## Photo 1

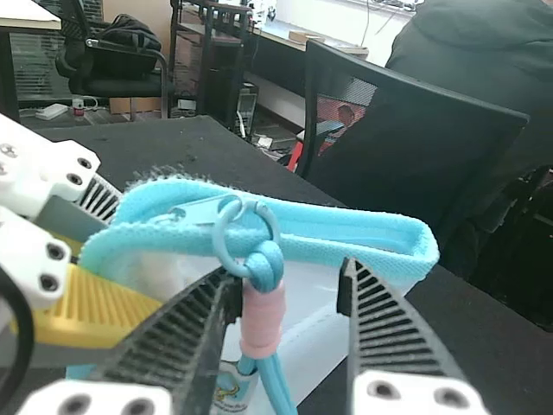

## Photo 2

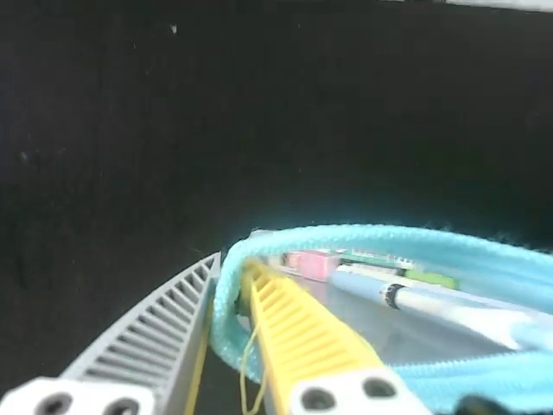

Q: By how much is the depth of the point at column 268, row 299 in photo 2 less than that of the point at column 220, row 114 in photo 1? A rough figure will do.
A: 209 cm
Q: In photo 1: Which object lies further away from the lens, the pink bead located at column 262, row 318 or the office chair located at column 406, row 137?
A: The office chair
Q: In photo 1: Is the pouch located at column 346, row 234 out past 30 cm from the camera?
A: No
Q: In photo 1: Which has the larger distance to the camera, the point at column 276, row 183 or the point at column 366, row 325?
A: The point at column 276, row 183
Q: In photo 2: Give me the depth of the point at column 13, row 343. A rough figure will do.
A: 32 cm
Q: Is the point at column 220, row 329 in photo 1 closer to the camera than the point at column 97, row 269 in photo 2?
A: Yes
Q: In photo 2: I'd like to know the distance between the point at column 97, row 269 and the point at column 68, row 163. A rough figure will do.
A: 9 cm
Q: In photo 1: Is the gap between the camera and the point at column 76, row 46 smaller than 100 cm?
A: No
